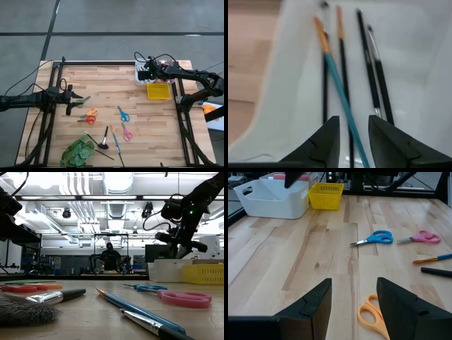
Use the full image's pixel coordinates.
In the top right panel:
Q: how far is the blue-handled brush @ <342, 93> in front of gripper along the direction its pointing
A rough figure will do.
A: 3 in or so.
